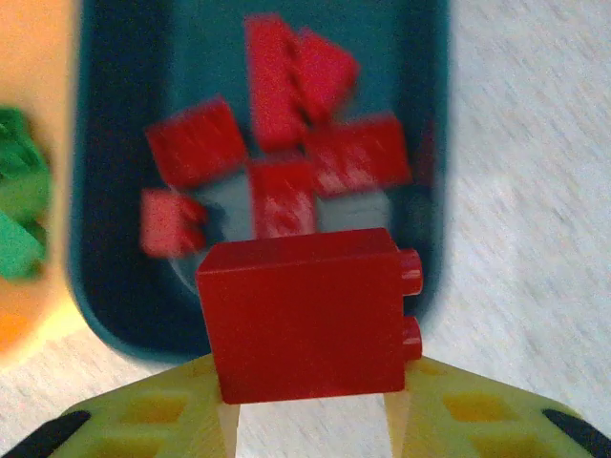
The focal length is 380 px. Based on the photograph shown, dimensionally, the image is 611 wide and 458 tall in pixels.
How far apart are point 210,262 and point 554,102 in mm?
218

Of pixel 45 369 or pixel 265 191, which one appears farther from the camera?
pixel 45 369

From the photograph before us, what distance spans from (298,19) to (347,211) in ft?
0.388

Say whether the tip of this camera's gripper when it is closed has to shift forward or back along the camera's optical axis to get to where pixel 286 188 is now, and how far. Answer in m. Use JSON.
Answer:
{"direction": "forward", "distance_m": 0.098}

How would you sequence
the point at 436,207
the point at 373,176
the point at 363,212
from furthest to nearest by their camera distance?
the point at 363,212, the point at 373,176, the point at 436,207

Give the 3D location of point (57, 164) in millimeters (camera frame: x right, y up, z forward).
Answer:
(-154, 42, 228)

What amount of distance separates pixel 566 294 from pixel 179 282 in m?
0.216

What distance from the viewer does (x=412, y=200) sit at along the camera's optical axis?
0.594ft

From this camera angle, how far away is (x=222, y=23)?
0.225 meters

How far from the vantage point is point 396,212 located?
0.668ft

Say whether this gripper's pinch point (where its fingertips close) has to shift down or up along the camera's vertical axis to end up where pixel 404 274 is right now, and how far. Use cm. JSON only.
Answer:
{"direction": "up", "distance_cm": 2.7}

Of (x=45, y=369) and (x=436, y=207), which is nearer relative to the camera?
(x=436, y=207)

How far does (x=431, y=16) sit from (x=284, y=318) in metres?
0.149

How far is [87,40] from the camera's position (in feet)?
0.555

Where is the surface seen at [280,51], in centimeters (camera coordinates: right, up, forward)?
(-1.4, 9.3, 19.0)

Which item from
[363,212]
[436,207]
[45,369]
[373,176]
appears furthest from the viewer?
[45,369]

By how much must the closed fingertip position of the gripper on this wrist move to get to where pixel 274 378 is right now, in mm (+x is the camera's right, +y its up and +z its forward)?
(-8, 6, -20)

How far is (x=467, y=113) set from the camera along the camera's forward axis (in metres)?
0.210

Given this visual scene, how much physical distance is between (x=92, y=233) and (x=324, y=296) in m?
0.147

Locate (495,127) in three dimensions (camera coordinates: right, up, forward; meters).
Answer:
(0.106, 0.059, 0.207)

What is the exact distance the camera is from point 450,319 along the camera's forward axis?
20.6 cm

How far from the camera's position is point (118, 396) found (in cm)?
6.8

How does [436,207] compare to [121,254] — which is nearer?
[436,207]

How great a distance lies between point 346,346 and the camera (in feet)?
0.235

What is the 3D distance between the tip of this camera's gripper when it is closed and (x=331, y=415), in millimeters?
138

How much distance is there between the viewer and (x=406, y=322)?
80mm
